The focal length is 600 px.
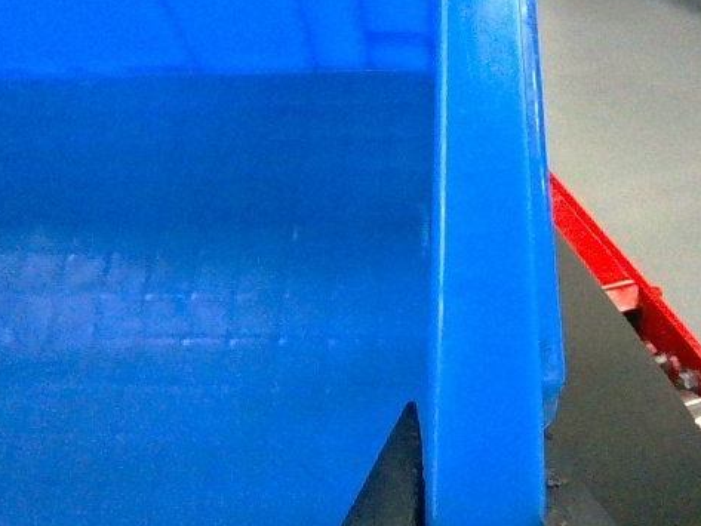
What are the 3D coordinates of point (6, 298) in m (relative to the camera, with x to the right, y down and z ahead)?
(-0.162, 0.017, 0.296)

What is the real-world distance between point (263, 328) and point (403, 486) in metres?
0.188

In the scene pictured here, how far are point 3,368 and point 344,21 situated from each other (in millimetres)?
218

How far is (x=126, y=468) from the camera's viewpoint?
9.60 inches

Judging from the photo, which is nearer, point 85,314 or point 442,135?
point 442,135

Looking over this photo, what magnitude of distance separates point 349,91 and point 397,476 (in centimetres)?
24.9

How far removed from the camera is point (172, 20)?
28.5 centimetres

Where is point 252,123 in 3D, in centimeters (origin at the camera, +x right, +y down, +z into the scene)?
(-4.8, -7.0, 30.5)

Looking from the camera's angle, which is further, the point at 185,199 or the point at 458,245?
the point at 185,199

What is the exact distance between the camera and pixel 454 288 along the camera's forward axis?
0.278 feet

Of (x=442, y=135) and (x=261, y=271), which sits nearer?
(x=442, y=135)

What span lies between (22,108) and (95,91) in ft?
0.133

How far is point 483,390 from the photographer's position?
78 mm

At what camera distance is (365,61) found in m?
0.294

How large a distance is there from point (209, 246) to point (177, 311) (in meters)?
0.035

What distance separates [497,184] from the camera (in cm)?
9.0

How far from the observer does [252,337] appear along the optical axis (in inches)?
10.20

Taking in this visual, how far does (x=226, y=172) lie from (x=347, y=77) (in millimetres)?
77

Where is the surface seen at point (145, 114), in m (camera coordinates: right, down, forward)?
(-0.104, -0.076, 0.316)

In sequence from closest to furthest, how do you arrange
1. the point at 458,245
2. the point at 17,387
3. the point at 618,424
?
1. the point at 458,245
2. the point at 17,387
3. the point at 618,424

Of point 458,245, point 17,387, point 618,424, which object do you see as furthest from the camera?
point 618,424

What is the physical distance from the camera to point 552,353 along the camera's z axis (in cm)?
8.1

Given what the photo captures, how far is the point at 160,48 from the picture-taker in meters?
0.301
